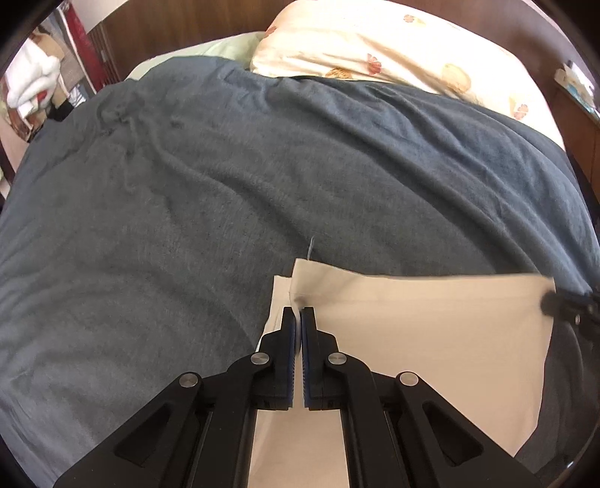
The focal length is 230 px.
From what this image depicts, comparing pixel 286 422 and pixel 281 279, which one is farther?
pixel 281 279

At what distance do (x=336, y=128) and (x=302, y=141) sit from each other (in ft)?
0.148

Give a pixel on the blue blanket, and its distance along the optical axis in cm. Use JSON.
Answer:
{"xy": [225, 180], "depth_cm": 20.5}

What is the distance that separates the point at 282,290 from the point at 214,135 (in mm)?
208

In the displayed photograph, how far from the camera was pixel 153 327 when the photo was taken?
15.6cm

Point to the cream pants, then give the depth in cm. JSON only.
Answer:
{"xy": [420, 334], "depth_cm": 13.8}

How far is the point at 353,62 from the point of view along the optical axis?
26.1cm

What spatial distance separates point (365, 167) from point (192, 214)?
0.172 meters

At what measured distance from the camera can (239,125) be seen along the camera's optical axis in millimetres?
246

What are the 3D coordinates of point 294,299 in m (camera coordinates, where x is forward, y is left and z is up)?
(0.148, 0.002, -0.029)

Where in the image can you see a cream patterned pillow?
(394, 53)

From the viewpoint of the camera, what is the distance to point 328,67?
0.912ft

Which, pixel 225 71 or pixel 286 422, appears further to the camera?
pixel 225 71

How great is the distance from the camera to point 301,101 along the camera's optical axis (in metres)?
0.251

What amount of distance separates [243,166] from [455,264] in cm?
22.0

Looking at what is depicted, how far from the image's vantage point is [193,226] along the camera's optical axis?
18.8 cm

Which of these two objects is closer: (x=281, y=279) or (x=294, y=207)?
(x=281, y=279)

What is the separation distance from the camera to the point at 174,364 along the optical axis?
14.3cm

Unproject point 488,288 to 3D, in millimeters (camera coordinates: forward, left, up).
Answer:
(147, -167, -30)

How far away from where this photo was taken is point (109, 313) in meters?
0.160
